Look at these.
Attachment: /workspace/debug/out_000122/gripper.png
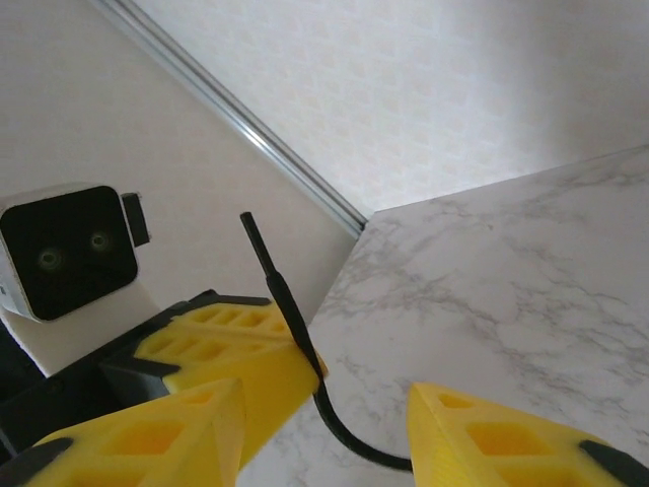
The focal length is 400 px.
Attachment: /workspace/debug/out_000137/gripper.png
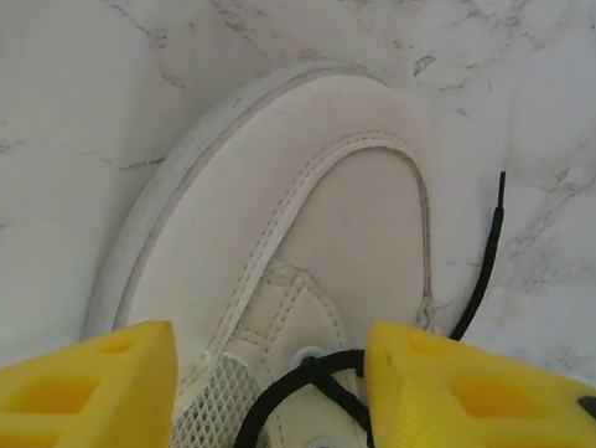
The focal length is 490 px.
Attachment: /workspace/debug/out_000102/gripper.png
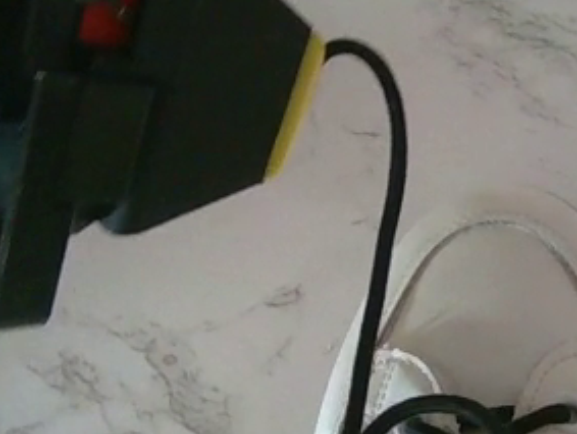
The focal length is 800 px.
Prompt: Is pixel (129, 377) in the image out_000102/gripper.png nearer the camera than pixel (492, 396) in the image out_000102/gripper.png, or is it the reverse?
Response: pixel (492, 396) in the image out_000102/gripper.png

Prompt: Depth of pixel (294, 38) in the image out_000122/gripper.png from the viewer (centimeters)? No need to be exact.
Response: 57

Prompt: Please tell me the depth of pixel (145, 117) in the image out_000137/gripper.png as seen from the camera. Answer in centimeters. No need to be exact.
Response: 13

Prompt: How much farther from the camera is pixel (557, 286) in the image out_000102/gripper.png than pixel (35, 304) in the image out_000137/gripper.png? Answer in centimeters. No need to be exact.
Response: 6

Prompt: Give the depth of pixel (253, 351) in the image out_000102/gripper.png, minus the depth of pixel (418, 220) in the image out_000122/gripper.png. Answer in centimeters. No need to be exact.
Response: -44

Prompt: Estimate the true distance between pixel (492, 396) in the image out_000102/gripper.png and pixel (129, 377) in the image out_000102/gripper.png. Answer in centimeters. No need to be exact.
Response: 15

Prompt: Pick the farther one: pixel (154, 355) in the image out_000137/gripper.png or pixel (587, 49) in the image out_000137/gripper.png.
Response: pixel (587, 49) in the image out_000137/gripper.png

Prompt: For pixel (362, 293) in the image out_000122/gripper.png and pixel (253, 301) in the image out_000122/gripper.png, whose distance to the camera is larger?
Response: pixel (362, 293) in the image out_000122/gripper.png

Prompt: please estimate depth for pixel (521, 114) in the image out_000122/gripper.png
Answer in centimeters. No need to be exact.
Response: 49

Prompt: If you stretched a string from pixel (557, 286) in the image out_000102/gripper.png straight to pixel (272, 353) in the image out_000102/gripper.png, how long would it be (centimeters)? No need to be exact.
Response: 11

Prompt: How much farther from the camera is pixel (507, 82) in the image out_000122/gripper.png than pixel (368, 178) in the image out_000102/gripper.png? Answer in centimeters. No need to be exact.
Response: 17

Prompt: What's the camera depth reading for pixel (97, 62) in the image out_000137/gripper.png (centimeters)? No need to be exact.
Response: 12

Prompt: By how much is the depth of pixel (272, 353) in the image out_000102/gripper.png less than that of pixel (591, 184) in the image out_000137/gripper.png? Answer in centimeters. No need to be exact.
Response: 4

